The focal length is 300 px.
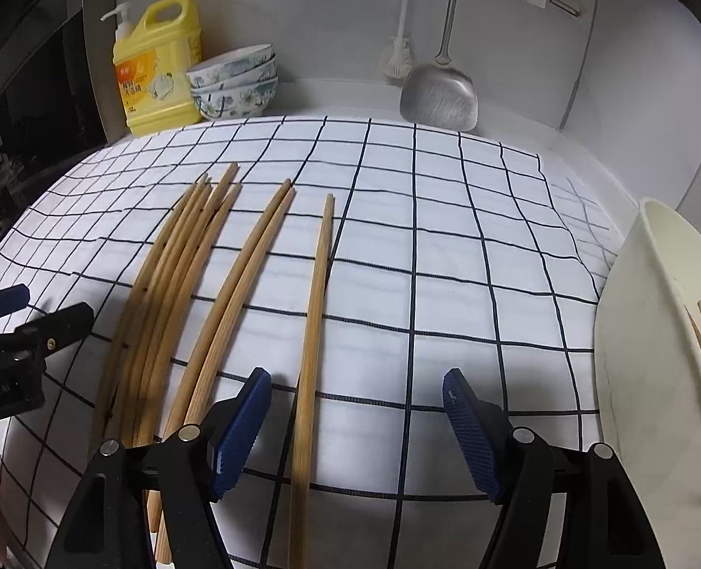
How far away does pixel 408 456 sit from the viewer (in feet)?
0.336

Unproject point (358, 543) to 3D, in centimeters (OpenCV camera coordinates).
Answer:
(0.2, 9.5, 7.8)

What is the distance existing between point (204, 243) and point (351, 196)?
0.109 meters

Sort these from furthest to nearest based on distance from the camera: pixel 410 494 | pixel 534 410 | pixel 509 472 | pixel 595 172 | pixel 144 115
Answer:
pixel 144 115
pixel 595 172
pixel 534 410
pixel 410 494
pixel 509 472

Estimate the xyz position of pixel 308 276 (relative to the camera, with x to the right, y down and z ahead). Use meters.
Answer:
(-0.023, -0.005, 0.161)

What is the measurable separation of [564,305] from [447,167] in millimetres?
160

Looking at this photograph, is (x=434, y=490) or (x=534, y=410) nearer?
(x=434, y=490)

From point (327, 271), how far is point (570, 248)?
19.2cm

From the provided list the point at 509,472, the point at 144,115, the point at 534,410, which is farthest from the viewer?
the point at 144,115

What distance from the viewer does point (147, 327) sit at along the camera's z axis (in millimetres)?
131

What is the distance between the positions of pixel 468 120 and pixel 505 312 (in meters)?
0.263

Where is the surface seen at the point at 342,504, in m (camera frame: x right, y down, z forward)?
(-0.003, 0.082, 0.089)

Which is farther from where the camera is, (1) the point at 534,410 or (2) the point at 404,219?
(2) the point at 404,219

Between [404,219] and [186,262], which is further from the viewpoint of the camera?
[404,219]

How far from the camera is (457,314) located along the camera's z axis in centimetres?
14.9

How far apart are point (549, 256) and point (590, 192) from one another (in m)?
0.206

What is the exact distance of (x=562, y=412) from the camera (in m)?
0.110

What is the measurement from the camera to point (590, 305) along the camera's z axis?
15.3 centimetres

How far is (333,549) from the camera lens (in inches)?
3.00

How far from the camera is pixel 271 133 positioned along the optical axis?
0.277 meters

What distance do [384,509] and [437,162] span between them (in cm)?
26.8

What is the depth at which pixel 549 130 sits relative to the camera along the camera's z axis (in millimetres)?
349

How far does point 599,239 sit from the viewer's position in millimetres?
210
